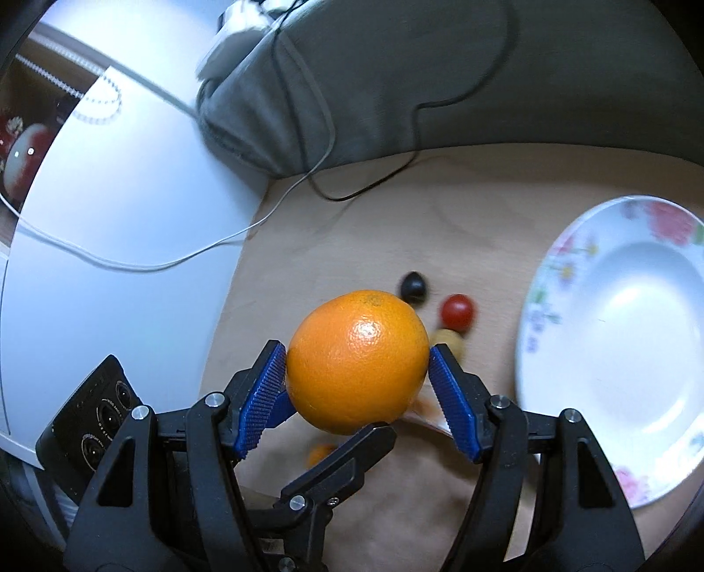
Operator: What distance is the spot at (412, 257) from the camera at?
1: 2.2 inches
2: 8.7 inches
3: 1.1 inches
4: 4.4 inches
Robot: 2
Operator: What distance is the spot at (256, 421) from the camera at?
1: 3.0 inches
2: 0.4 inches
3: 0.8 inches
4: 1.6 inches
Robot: 1
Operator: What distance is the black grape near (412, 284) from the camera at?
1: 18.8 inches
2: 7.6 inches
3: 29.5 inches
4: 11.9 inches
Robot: 2
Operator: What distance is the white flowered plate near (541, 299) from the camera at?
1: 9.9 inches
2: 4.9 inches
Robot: 2
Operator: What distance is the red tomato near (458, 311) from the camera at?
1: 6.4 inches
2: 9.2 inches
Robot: 1
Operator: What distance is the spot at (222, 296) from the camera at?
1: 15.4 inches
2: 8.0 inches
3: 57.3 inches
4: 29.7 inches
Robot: 1
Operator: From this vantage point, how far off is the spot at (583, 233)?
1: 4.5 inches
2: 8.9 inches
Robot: 1
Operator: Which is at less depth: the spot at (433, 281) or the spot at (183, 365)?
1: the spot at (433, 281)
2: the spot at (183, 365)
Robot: 1
